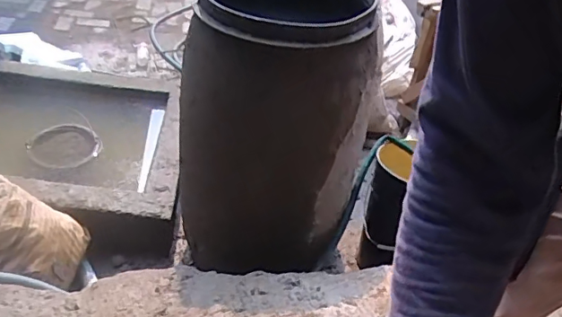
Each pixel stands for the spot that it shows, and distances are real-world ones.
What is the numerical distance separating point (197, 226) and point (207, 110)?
33.4cm

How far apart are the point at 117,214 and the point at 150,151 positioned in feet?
1.173

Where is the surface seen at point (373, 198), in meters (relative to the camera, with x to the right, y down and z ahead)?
(0.263, 0.115, 1.470)

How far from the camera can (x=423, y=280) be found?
400mm

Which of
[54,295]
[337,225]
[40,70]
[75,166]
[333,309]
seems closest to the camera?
[333,309]

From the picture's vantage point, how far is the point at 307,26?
0.986 m

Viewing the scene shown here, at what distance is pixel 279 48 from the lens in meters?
1.056

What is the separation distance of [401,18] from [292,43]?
1807 millimetres

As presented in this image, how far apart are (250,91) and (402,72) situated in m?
1.379

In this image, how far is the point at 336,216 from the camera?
137.7 centimetres

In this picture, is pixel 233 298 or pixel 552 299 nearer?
pixel 552 299

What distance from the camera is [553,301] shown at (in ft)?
1.973

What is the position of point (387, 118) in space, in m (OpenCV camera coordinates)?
(0.467, -0.175, 2.255)

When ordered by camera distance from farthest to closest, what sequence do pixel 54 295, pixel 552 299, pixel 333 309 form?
pixel 54 295 → pixel 333 309 → pixel 552 299

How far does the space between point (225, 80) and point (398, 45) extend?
145.8cm

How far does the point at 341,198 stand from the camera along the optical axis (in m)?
1.361

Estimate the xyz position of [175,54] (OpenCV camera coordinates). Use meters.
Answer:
(-0.584, -0.574, 2.726)

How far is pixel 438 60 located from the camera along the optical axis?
364 mm

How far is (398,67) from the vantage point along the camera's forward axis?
91.36 inches

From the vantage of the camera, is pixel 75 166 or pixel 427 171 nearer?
pixel 427 171

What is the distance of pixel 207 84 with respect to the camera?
3.705ft

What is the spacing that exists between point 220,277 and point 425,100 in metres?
0.818

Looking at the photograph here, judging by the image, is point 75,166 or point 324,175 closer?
point 324,175
